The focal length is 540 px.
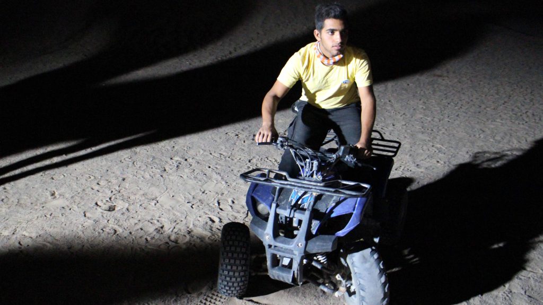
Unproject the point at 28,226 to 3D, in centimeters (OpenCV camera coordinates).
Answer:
(-173, 52, 388)

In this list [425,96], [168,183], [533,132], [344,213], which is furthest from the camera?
[425,96]

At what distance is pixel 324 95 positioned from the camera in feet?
10.9

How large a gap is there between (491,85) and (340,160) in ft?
17.0

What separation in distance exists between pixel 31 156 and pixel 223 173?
188 cm

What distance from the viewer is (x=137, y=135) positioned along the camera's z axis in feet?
18.4

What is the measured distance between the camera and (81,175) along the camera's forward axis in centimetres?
471

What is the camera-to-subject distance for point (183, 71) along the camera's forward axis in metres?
7.86

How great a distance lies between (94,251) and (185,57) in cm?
548

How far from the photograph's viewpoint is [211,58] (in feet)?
28.0

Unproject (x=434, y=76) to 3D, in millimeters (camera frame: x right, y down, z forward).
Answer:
(2309, -1077, 7742)

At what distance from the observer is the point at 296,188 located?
2592 mm

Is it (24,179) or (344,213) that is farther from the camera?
(24,179)

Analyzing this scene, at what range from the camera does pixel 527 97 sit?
6801 mm

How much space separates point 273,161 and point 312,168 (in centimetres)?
201

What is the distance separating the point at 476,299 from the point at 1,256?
9.64 ft

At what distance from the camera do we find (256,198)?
2.88 m

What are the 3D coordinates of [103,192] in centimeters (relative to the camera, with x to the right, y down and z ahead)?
(-136, 32, 439)

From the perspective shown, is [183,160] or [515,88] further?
[515,88]

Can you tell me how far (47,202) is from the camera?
424 cm

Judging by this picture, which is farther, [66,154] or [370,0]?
[370,0]

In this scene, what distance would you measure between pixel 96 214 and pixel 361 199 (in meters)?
2.21

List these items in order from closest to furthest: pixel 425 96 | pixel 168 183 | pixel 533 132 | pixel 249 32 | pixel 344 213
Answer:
pixel 344 213 < pixel 168 183 < pixel 533 132 < pixel 425 96 < pixel 249 32
